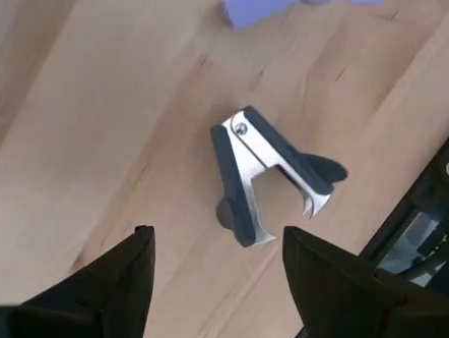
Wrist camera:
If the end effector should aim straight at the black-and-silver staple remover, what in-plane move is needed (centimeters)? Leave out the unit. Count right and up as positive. (1.5, 2.4)
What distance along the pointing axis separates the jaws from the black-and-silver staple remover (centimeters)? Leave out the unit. 3.6
